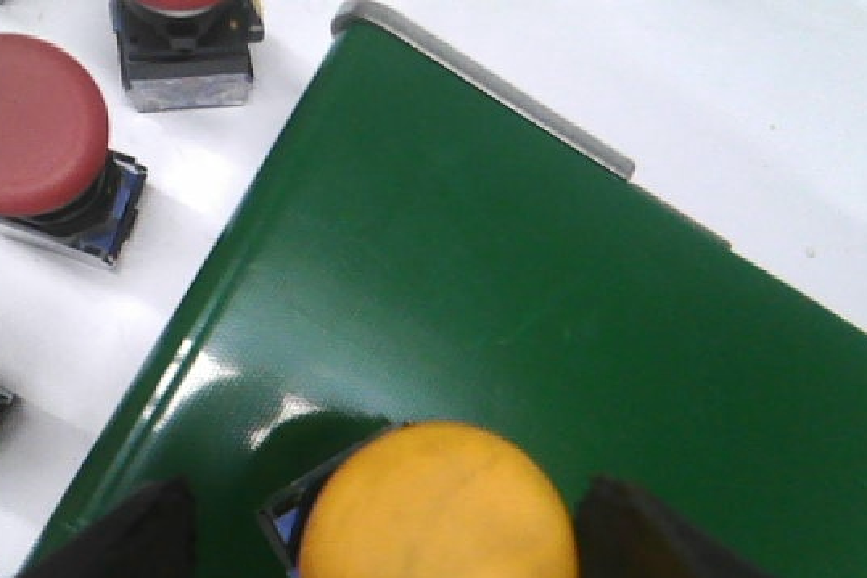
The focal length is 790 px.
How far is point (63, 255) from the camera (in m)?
0.228
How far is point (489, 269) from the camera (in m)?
0.187
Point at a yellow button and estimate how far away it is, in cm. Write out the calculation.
Location: (439, 554)
Edges: (299, 573), (576, 573)
Size in pixels = 576 - 299 = 277 px
Physical size ~ 3.9 cm
Distance = focal length * physical size / size in pixels = 790 * 3.9 / 277 = 11.1 cm
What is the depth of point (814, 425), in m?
0.201
